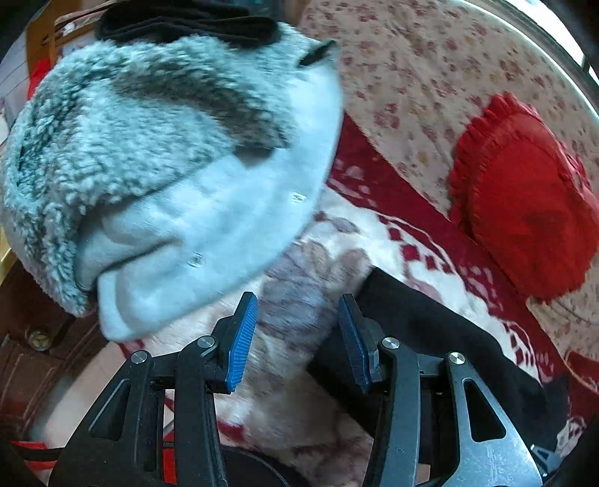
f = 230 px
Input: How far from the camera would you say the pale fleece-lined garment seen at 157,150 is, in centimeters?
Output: Roughly 12.9 cm
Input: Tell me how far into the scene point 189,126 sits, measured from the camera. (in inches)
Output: Roughly 5.8 in
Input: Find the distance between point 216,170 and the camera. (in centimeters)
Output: Roughly 17.9 cm
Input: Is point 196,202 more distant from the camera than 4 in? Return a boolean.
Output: True
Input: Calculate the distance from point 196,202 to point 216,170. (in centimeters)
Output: Roughly 3.4 cm
